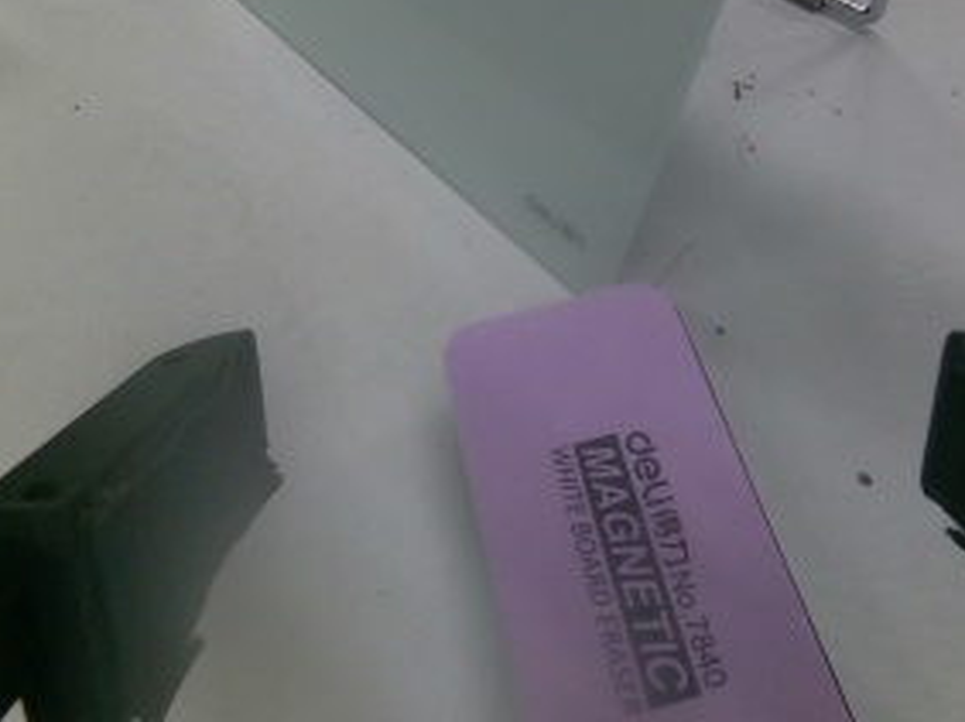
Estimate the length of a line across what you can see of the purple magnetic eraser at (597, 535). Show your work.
Actual size ≈ 4.9 cm
Edges: (490, 560), (757, 499)
Size in pixels = √((757 − 490)² + (560 − 499)²) = 274 px
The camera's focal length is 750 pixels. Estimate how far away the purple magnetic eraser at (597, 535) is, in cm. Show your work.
Distance = focal length × actual size ÷ size in pixels = 750 × 4.9 ÷ 274 = 13.4 cm
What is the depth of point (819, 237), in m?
0.199
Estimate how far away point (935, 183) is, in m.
0.208
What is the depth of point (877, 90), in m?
0.229
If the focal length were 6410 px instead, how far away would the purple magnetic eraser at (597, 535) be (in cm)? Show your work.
Distance = focal length × actual size ÷ size in pixels = 6410 × 4.9 ÷ 274 = 114.6 cm
